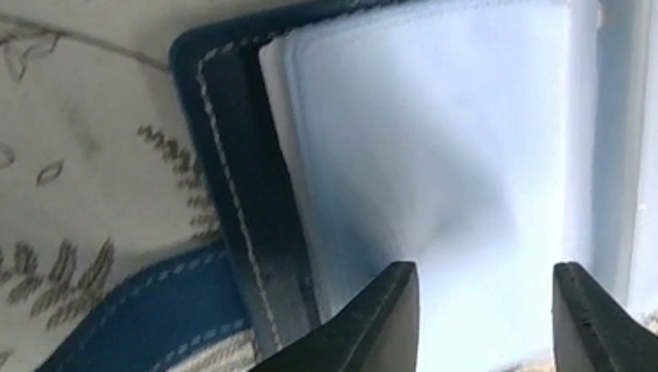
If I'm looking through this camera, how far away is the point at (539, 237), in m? about 0.158 m
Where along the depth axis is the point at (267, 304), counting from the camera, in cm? about 14.8 cm
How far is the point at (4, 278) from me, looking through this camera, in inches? about 5.3 in
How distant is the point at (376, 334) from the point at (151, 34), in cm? about 5.8 cm
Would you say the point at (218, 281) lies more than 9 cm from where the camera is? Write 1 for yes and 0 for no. 1
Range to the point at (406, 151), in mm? about 138 mm
